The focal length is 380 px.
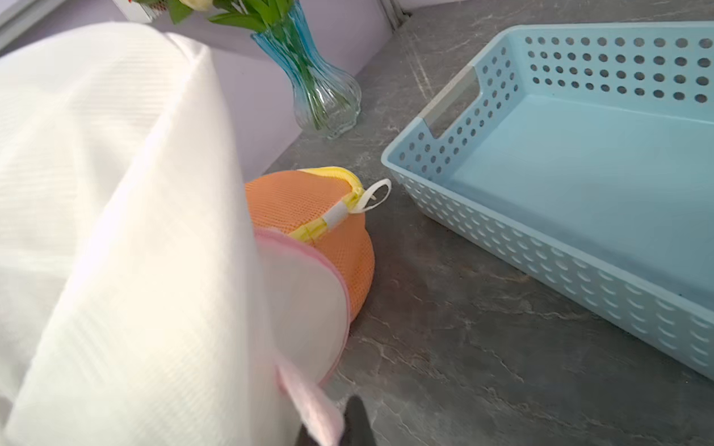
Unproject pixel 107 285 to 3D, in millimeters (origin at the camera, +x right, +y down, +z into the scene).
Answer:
(-47, 11, 68)

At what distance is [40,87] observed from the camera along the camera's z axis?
8.3 cm

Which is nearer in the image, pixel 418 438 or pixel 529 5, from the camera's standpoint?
pixel 418 438

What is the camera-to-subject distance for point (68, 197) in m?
0.081

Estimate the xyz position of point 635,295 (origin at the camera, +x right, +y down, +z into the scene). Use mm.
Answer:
(155, 37, 228)

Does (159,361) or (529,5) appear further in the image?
(529,5)

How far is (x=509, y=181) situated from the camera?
401mm

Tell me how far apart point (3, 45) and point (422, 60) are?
61.6 centimetres

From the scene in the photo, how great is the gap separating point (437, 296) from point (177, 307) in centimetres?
31.7

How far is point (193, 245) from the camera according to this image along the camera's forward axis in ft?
0.228

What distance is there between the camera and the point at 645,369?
0.263 m

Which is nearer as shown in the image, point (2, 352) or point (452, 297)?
point (2, 352)

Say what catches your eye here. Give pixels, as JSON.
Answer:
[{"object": "orange pouch", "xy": [300, 211]}]

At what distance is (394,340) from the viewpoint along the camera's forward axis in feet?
1.176

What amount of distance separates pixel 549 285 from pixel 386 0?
0.721 m

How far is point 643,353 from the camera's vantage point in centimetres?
26.8

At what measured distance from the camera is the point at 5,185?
0.082 m

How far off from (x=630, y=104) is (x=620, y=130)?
26mm
